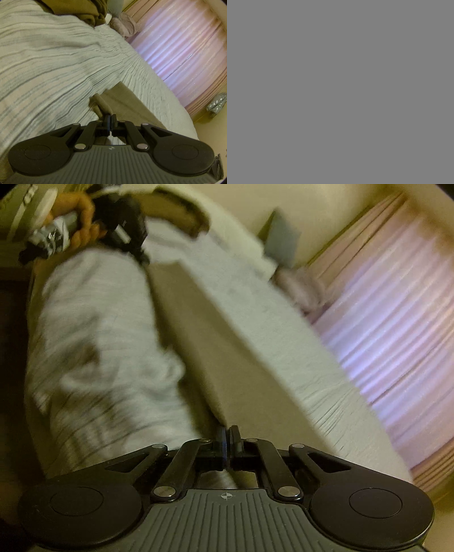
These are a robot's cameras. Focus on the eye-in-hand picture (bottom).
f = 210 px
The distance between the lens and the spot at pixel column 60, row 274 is 0.190 meters.
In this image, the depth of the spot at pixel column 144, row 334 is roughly 0.202 meters.
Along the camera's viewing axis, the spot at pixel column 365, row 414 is 0.853 meters out.
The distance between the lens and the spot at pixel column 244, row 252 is 1.171 meters.
